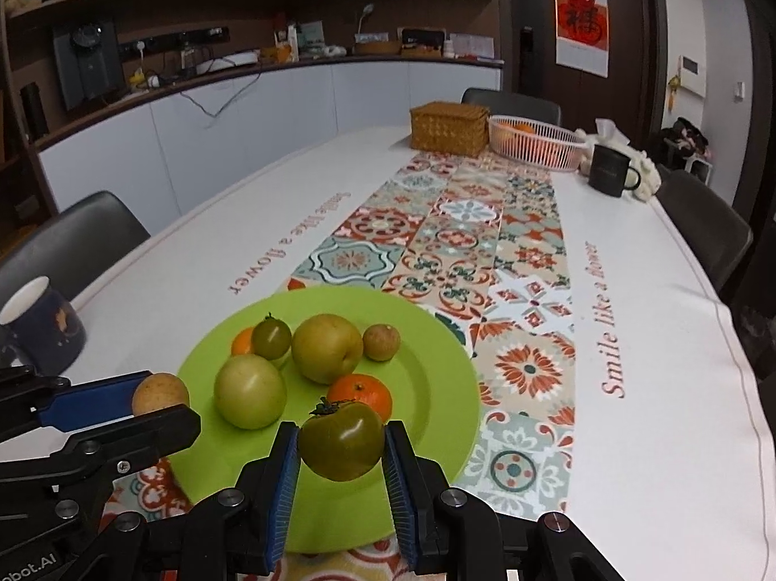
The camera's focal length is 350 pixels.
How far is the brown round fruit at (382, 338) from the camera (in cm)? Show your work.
Real span ≈ 2.7 cm
Edge pixels: (382, 324), (382, 361)
Span in the image = 361 - 324 = 37 px
Distance = focal length · real span / span in the image = 350 · 2.7 / 37 = 25.5 cm
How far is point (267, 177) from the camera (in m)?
0.633
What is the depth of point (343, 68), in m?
1.483
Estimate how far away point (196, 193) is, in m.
1.084
